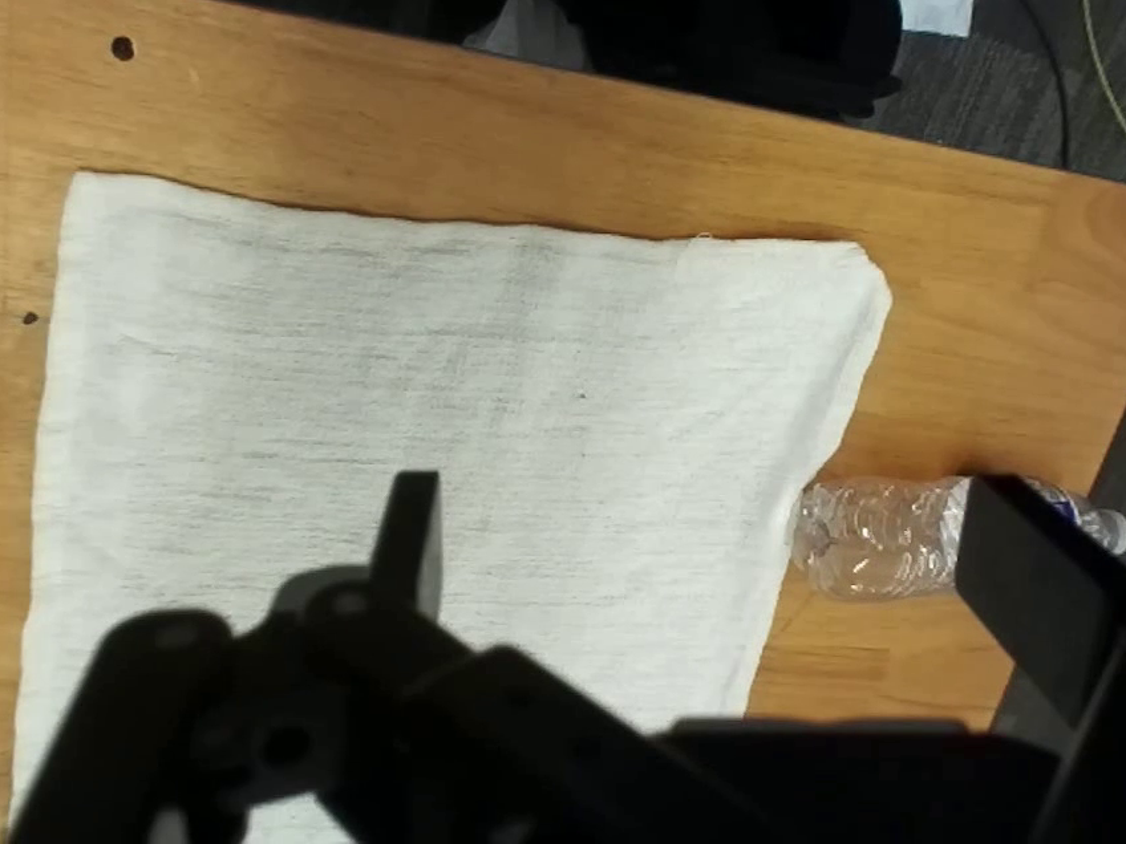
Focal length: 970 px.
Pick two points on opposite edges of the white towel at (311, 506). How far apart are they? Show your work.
True size ≈ 38.8 cm
Endpoints: (35, 481), (786, 551)
Size in the image = √((786 - 35)² + (551 - 481)²) = 754 px
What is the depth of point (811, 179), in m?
0.474
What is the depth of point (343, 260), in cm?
43.6
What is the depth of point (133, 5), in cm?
38.2
